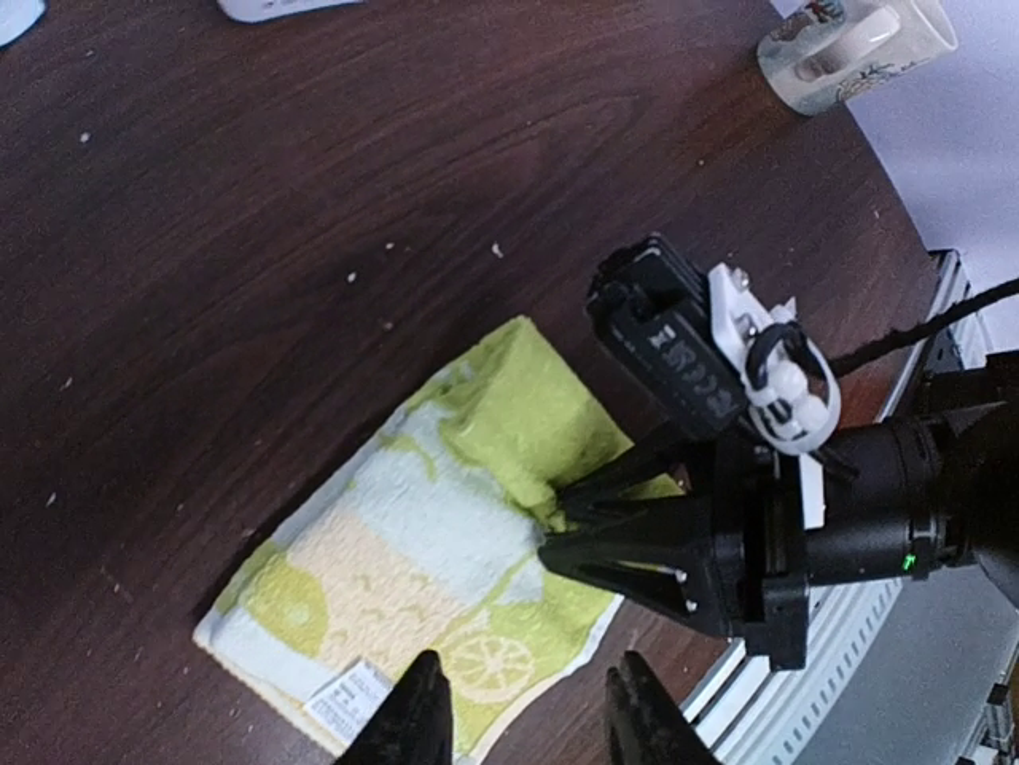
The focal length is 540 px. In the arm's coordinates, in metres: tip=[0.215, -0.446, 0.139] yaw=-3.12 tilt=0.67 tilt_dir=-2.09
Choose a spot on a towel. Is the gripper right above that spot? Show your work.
Towel: at (405, 558)
Where the gripper would land: (419, 573)
Gap right in the image ≈ -0.006 m
Gap up in the image ≈ 0.006 m
Image right, in the arm's axes = (cos(yaw), sin(yaw)) = (cos(-3.12), sin(-3.12)) = (-1.000, -0.022)
Image up, in the arm's axes = (-sin(yaw), cos(yaw)) = (0.022, -1.000)
Move = gap right * image right + gap up * image up = -0.006 * (-1.000, -0.022) + 0.006 * (0.022, -1.000) = (0.006, -0.006) m
Goal = tip + move = (0.215, -0.446) + (0.006, -0.006) = (0.221, -0.452) m
Distance to move = sqrt(0.006^2 + (-0.006)^2) = 0.008 m
Lined up (within 0.02 m)? 0.008 < 0.02, so yes
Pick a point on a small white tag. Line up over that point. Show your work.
Small white tag: at (347, 700)
Where the gripper would land: (419, 573)
Gap right in the image ≈ -0.030 m
Gap up in the image ≈ -0.053 m
Image right, in the arm's axes = (cos(yaw), sin(yaw)) = (cos(-3.12), sin(-3.12)) = (-1.000, -0.022)
Image up, in the arm's axes = (-sin(yaw), cos(yaw)) = (0.022, -1.000)
Move = gap right * image right + gap up * image up = -0.030 * (-1.000, -0.022) + (-0.053) * (0.022, -1.000) = (0.029, 0.054) m
Goal = tip + move = (0.215, -0.446) + (0.029, 0.054) = (0.244, -0.392) m
Distance to move = sqrt(0.029^2 + 0.054^2) = 0.061 m
Lined up before moving (within 0.02 m)? 0.061 >= 0.02, so no
